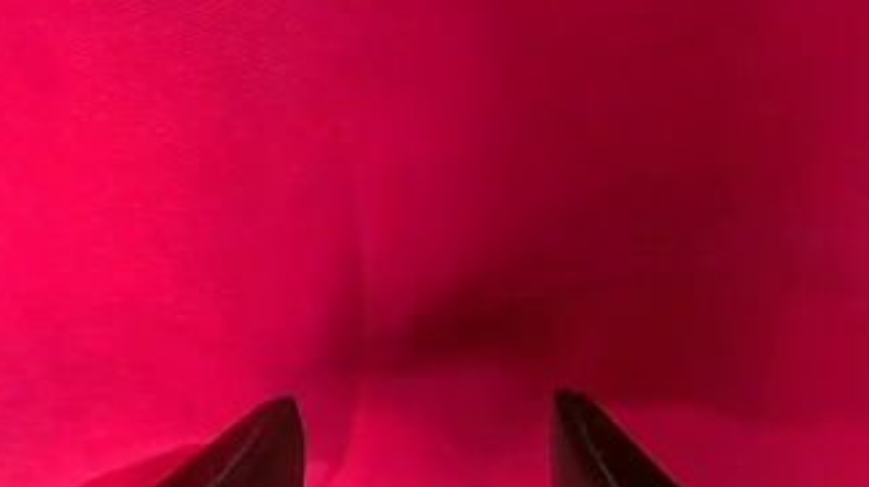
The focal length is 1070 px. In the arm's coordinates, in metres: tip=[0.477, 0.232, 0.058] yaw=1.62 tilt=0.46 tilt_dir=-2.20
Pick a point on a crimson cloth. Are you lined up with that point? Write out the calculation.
Crimson cloth: pixel (412, 28)
Spot straight below the gripper: (465, 353)
Error right in the picture ≈ -0.005 m
Error up in the picture ≈ 0.051 m
Picture right, in the arm's axes = (cos(yaw), sin(yaw)) = (cos(1.62), sin(1.62)) = (-0.049, 0.999)
Picture up, in the arm's axes = (-sin(yaw), cos(yaw)) = (-0.999, -0.049)
Move = error right × picture right + error up × picture up = -0.005 × (-0.049, 0.999) + 0.051 × (-0.999, -0.049) = (-0.051, -0.007) m
New position = tip + move = (0.477, 0.232) + (-0.051, -0.007) = (0.426, 0.225) m
Length of the move = √((-0.051)² + (-0.007)²) = 0.051 m
Lined up (within 0.02 m)? 0.051 ≥ 0.02, so no
